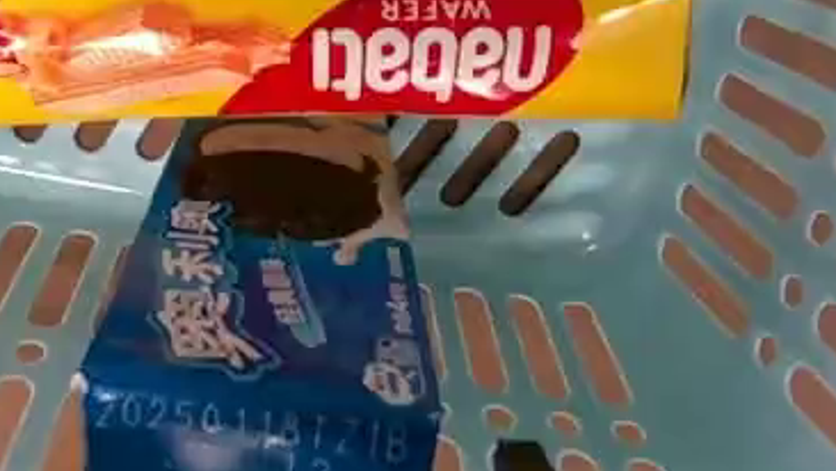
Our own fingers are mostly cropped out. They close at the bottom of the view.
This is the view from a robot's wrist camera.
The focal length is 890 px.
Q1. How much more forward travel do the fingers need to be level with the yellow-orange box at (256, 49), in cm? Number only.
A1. 5.1

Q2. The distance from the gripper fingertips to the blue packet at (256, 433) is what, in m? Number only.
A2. 0.016

